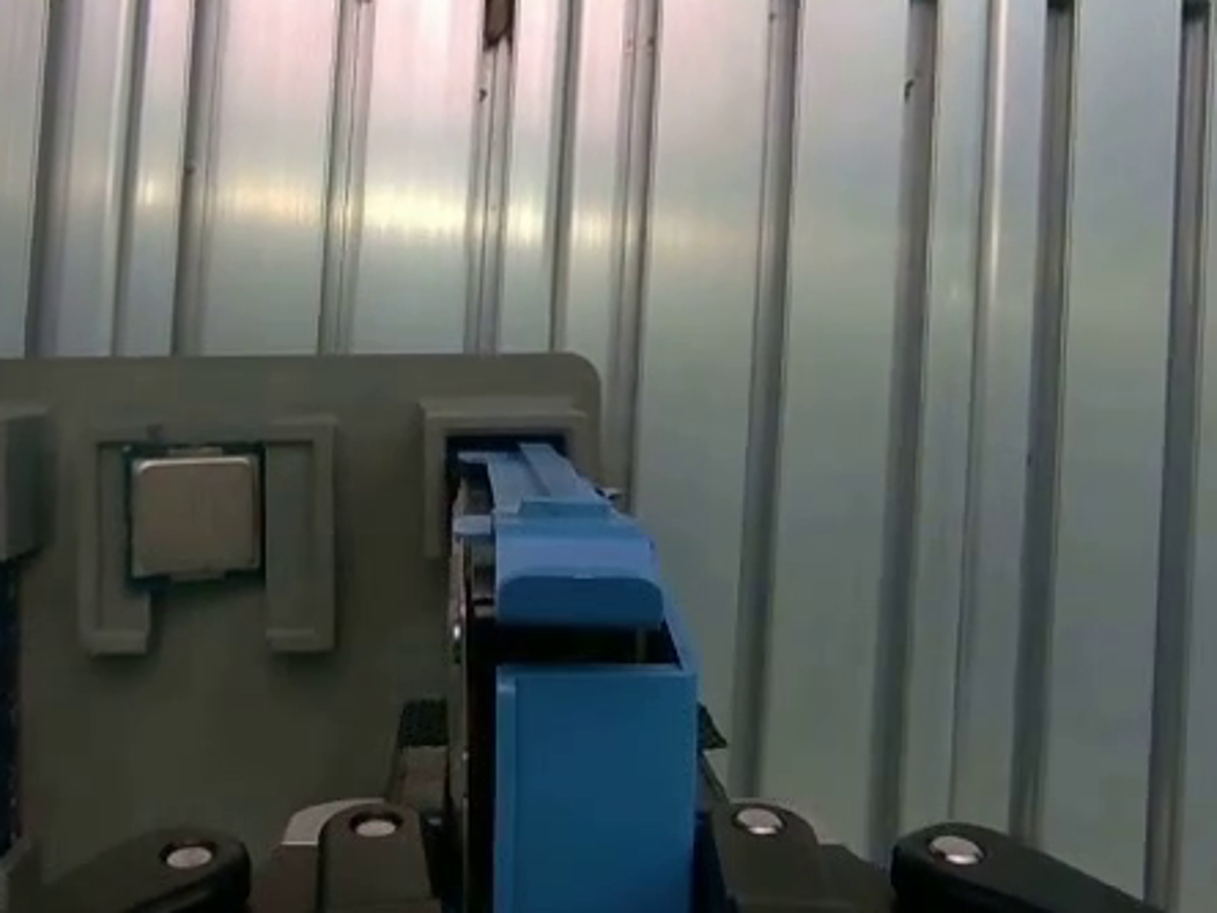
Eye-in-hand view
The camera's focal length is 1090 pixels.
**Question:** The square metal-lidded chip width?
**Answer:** The square metal-lidded chip is approximately 0.032m in width.

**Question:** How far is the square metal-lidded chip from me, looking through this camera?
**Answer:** The camera sees the square metal-lidded chip at a depth of 0.277m.

